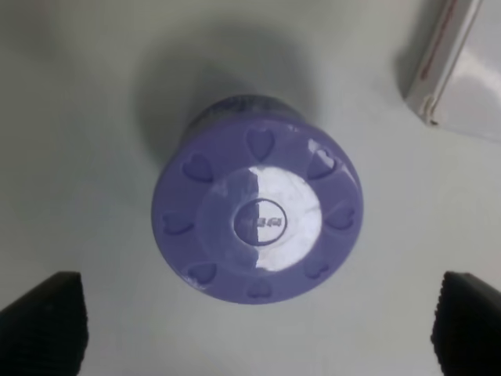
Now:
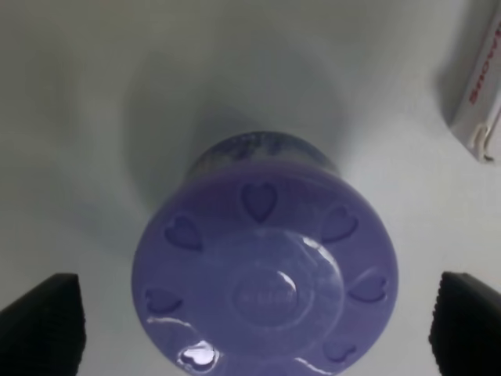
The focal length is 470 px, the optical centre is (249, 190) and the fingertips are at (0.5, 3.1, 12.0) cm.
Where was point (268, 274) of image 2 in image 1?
[264, 204]
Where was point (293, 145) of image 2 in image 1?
[278, 106]
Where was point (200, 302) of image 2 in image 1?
[208, 226]
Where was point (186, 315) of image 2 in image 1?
[196, 236]
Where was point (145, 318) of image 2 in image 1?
[161, 239]
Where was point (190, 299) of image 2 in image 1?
[200, 223]
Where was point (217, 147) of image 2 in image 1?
[216, 106]
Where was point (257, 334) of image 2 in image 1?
[251, 252]
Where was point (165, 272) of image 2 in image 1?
[181, 201]
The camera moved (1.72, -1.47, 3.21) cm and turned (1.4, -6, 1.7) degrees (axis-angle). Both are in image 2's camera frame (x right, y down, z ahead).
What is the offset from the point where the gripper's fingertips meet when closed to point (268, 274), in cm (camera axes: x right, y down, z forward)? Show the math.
Same point in image 1: (264, 204)
Lens distortion: small
Without the rotation = (264, 204) rotated by (-1.4, 6, -1.7) degrees = (314, 214)
Parallax in y = 214 - 274 = -60 px
Pixels from centre = 214 - 190 = 24 px
Depth = (focal length * move down - pixels from centre * move ahead) / parallax = (470 * (-1.47) - 24 * 3.21) / (-60) = (-690.9 - 77.04) / (-60) = -767.94 / (-60) = 12.8 cm
Right of the camera = (x - centre x) * depth / focal length = (268 - 249) * 12.8 / 470 = 0.5 cm
Down from the camera = (y - centre y) * depth / focal length = (274 - 190) * 12.8 / 470 = 2.3 cm
Offset = (right, down, depth) - fingertips = (0.5, 2.3, 12.8) - (0.5, 3.1, 12.0) = (0.0, -0.8, 0.8) cm
Would the fingertips close on that exact spot? maybe
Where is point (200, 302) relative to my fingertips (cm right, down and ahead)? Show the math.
Same point in image 1: (208, 226)
Lens distortion: small
Without the rotation = (208, 226) rotated by (-1.4, 6, -1.7) degrees = (259, 238)
Parallax in y = 238 - 302 = -64 px
Pixels from centre = 238 - 190 = 48 px
Depth = (focal length * move down - pixels from centre * move ahead) / parallax = (470 * (-1.47) - 48 * 3.21) / (-64) = (-690.9 - 154.08) / (-64) = -844.98 / (-64) = 13.2 cm
Right of the camera = (x - centre x) * depth / focal length = (200 - 249) * 13.2 / 470 = -1.4 cm
Down from the camera = (y - centre y) * depth / focal length = (302 - 190) * 13.2 / 470 = 3.1 cm
Offset = (right, down, depth) - fingertips = (-1.4, 3.1, 13.2) - (0.5, 3.1, 12.0) = (-1.9, 0.0, 1.2) cm
Would the fingertips close on that exact spot? maybe
